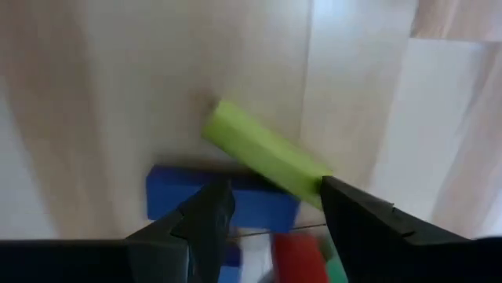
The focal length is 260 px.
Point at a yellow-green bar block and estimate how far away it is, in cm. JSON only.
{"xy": [263, 157], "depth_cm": 10.4}
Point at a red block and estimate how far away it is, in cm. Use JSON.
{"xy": [298, 255], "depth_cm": 13.7}
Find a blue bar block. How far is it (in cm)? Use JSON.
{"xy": [263, 208], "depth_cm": 12.7}
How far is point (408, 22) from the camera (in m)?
0.108
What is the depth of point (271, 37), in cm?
10.8
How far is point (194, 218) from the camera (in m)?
0.068
